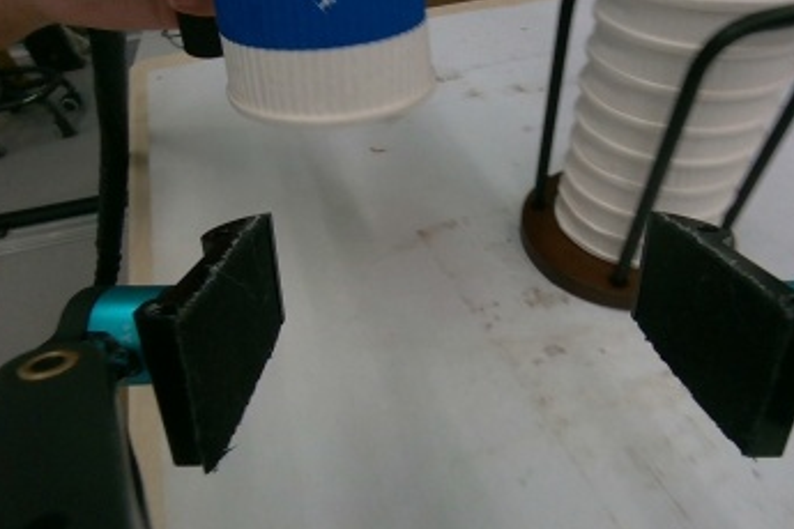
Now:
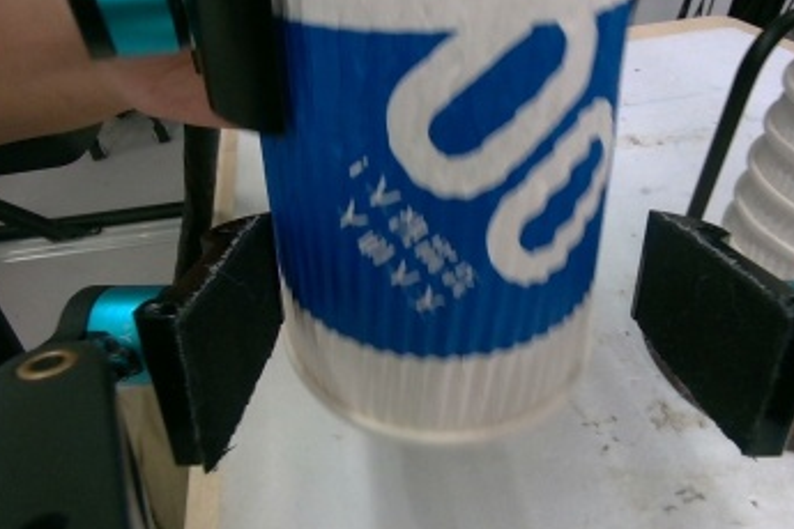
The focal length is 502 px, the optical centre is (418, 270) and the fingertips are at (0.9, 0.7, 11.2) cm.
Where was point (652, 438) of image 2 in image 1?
[526, 314]
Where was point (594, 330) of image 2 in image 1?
[481, 241]
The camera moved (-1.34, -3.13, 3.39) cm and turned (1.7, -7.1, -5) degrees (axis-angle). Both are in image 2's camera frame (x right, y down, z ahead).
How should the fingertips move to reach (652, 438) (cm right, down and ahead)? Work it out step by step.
In image 1: (526, 314)
Lens distortion: small
Corrected for the turn = (526, 314) rotated by (-1.7, 7.1, 5) degrees = (588, 343)
Shift in y = 343 − 438 = -95 px
Pixels from centre = 343 − 270 = 73 px
Depth = (focal length × move down − pixels from centre × move ahead) ÷ shift = (502 × (-3.13) − 73 × 3.39) ÷ (-95) = (-1571.26 − 247.47) ÷ (-95) = -1818.73 ÷ (-95) = 19.1 cm
Right of the camera = (x − centre x) × depth ÷ focal length = (652 − 418) × 19.1 ÷ 502 = 8.9 cm
Down from the camera = (y − centre y) × depth ÷ focal length = (438 − 270) × 19.1 ÷ 502 = 6.4 cm
Offset = (right, down, depth) − fingertips = (8.9, 6.4, 19.1) − (0.9, 0.7, 11.2) = (8.0, 5.7, 7.9) cm
If I closed now, would that point be between the fingertips? no
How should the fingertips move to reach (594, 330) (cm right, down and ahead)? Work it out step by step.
In image 1: (481, 241)
Lens distortion: small
Corrected for the turn = (481, 241) rotated by (-1.7, 7.1, 5) degrees = (547, 264)
Shift in y = 264 − 330 = -66 px
Pixels from centre = 264 − 270 = -6 px
Depth = (focal length × move down − pixels from centre × move ahead) ÷ shift = (502 × (-3.13) − (-6) × 3.39) ÷ (-66) = (-1571.26 − (-20.34)) ÷ (-66) = -1550.92 ÷ (-66) = 23.5 cm
Right of the camera = (x − centre x) × depth ÷ focal length = (594 − 418) × 23.5 ÷ 502 = 8.2 cm
Down from the camera = (y − centre y) × depth ÷ focal length = (330 − 270) × 23.5 ÷ 502 = 2.8 cm
Offset = (right, down, depth) − fingertips = (8.2, 2.8, 23.5) − (0.9, 0.7, 11.2) = (7.3, 2.1, 12.3) cm
If I closed now, would that point be between the fingertips? no
